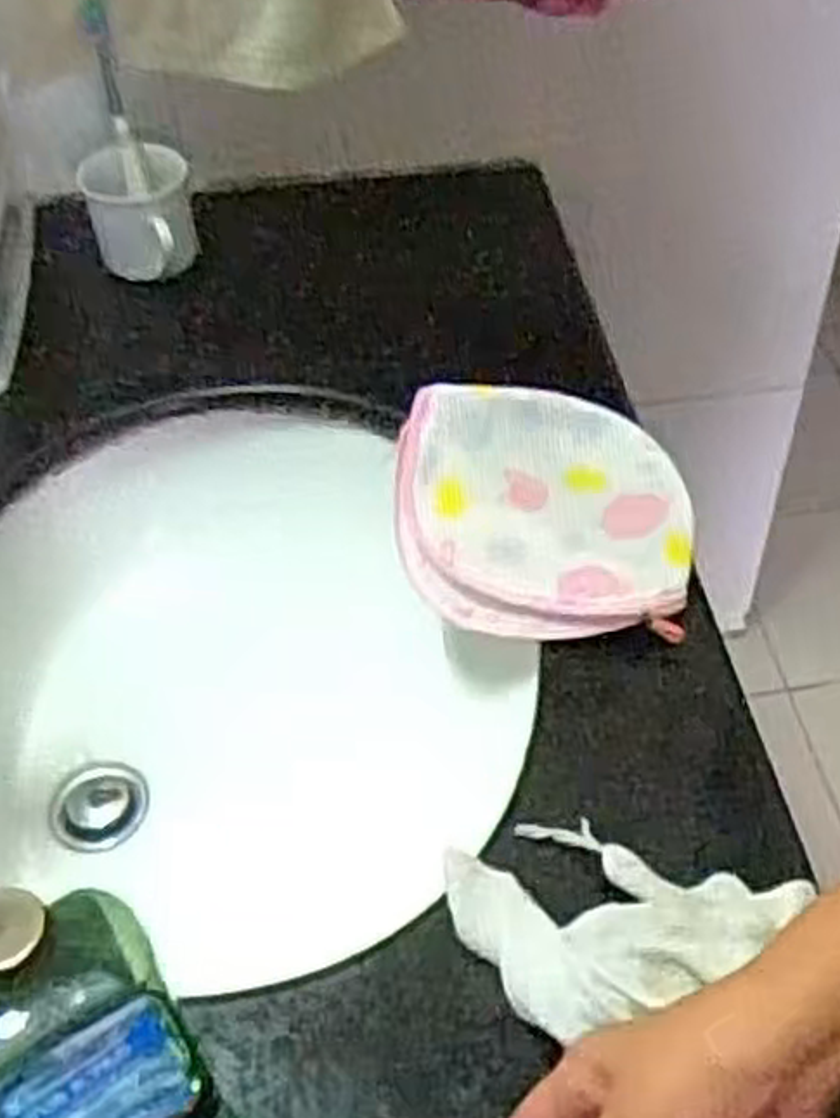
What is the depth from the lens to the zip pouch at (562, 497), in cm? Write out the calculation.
Opposite edges: (394, 511), (693, 511)
True span across the view ≈ 18.6 cm
Span in pixels = 693 - 394 = 299 px
Focal length ≈ 1230 px
Depth = focal length × true span / span in pixels = 1230 × 18.6 / 299 = 76.5 cm
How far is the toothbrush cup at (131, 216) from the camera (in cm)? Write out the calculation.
Opposite edges: (137, 140), (137, 283)
True span across the view ≈ 11.1 cm
Span in pixels = 283 - 140 = 143 px
Depth = focal length × true span / span in pixels = 1230 × 11.1 / 143 = 95.5 cm
